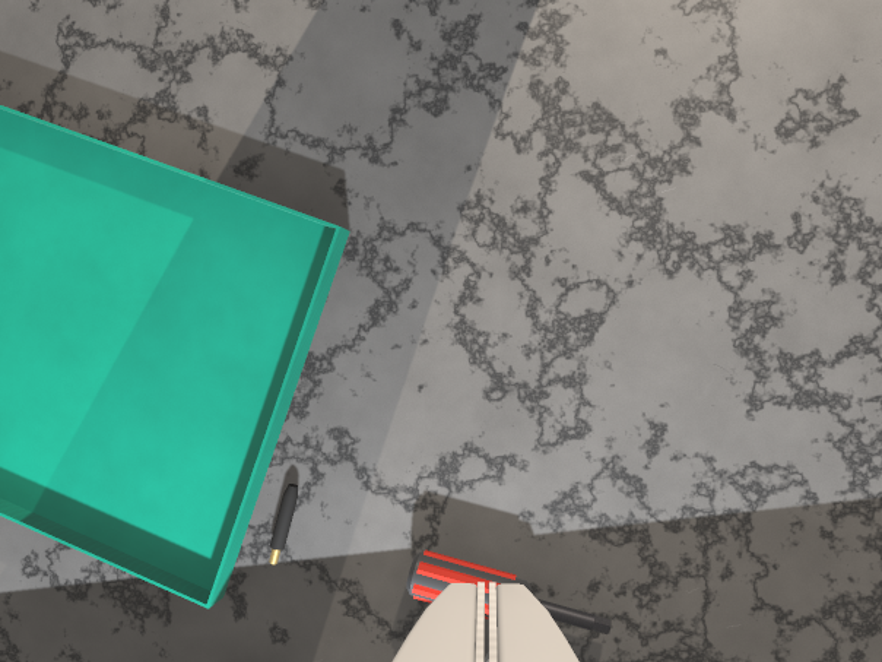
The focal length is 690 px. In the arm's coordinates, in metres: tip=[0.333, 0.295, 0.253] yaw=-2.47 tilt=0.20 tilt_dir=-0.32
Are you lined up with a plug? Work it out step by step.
Plug: at (284, 522)
Spot straight below the gripper: (536, 433)
Error right in the image ≈ -0.159 m
Error up in the image ≈ -0.060 m
Image right, in the arm's axes = (cos(yaw), sin(yaw)) = (cos(-2.47), sin(-2.47)) = (-0.783, -0.622)
Image up, in the arm's axes = (-sin(yaw), cos(yaw)) = (0.622, -0.783)
Move = error right × image right + error up × image up = -0.159 × (-0.783, -0.622) + (-0.060) × (0.622, -0.783) = (0.087, 0.146) m
Goal = tip + move = (0.333, 0.295) + (0.087, 0.146) = (0.420, 0.441) m
Distance to move = √(0.087² + 0.146²) = 0.170 m
Lined up (within 0.02 m)? 0.170 ≥ 0.02, so no
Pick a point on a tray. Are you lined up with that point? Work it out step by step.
Tray: at (145, 351)
Spot straight below the gripper: (536, 433)
Error right in the image ≈ -0.258 m
Error up in the image ≈ 0.047 m
Image right, in the arm's axes = (cos(yaw), sin(yaw)) = (cos(-2.47), sin(-2.47)) = (-0.783, -0.622)
Image up, in the arm's axes = (-sin(yaw), cos(yaw)) = (0.622, -0.783)
Move = error right × image right + error up × image up = -0.258 × (-0.783, -0.622) + 0.047 × (0.622, -0.783) = (0.231, 0.124) m
Goal = tip + move = (0.333, 0.295) + (0.231, 0.124) = (0.564, 0.419) m
Distance to move = √(0.231² + 0.124²) = 0.262 m
Lined up (within 0.02 m)? 0.262 ≥ 0.02, so no
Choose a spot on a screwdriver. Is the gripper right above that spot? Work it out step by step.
Screwdriver: at (451, 569)
Spot straight below the gripper: (536, 433)
Error right in the image ≈ -0.049 m
Error up in the image ≈ -0.079 m
Image right, in the arm's axes = (cos(yaw), sin(yaw)) = (cos(-2.47), sin(-2.47)) = (-0.783, -0.622)
Image up, in the arm's axes = (-sin(yaw), cos(yaw)) = (0.622, -0.783)
Move = error right × image right + error up × image up = -0.049 × (-0.783, -0.622) + (-0.079) × (0.622, -0.783) = (-0.011, 0.092) m
Goal = tip + move = (0.333, 0.295) + (-0.011, 0.092) = (0.322, 0.387) m
Distance to move = √((-0.011)² + 0.092²) = 0.093 m
Lined up (within 0.02 m)? 0.093 ≥ 0.02, so no
